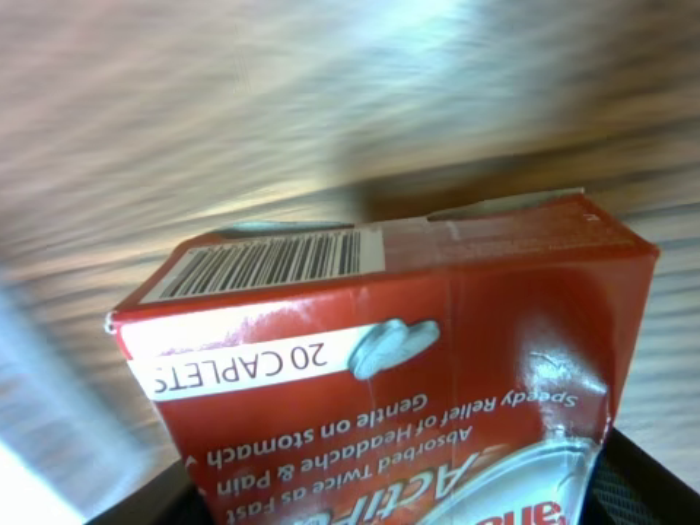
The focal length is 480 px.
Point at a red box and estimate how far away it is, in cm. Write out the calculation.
Position in the image: (379, 363)
Edges: (129, 358), (629, 358)
Span in the image = 629 - 129 = 500 px
True span ≈ 6.4 cm
Distance from the camera = focal length * true span / span in the image = 480 * 6.4 / 500 = 6.1 cm
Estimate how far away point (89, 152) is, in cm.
12.8
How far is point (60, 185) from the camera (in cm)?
13.6
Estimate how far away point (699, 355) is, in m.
0.12
